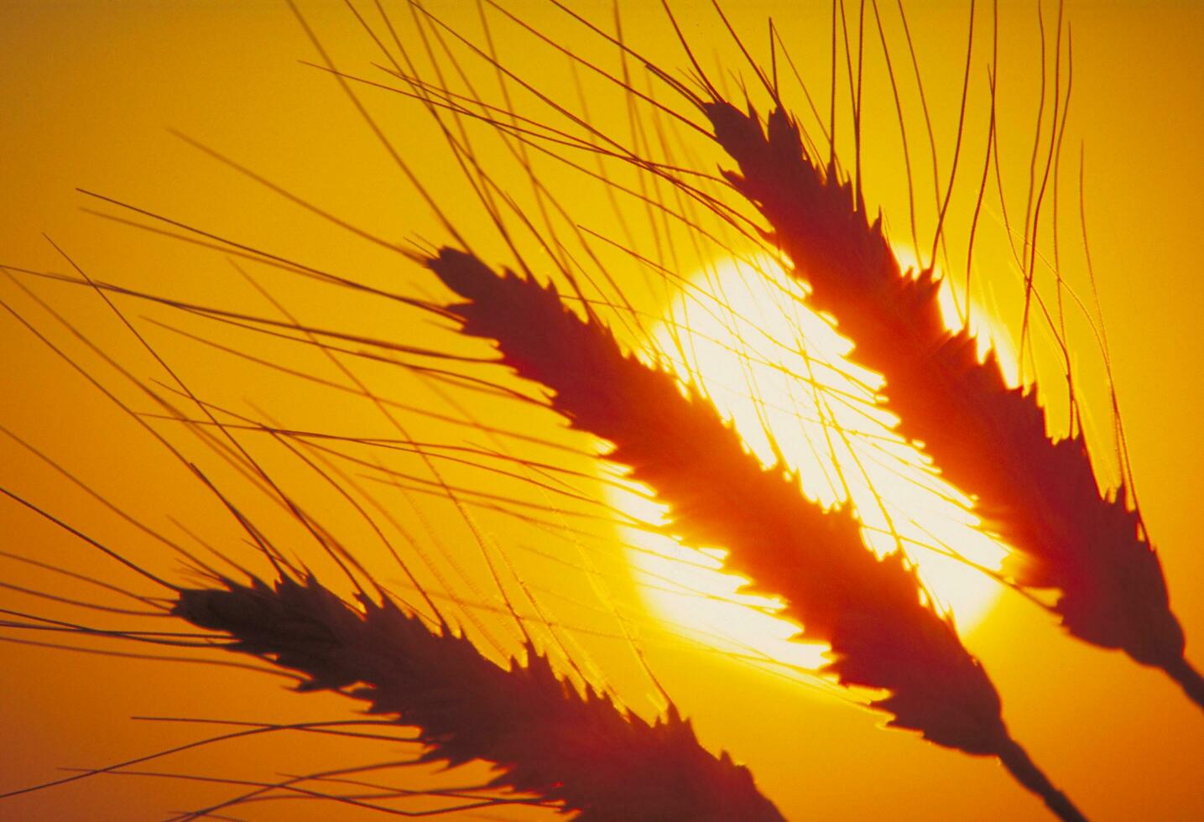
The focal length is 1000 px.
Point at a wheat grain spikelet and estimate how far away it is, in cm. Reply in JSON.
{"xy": [960, 404], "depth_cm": 12.3}
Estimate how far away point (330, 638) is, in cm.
11.7
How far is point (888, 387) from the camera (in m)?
0.126
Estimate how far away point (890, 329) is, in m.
0.124
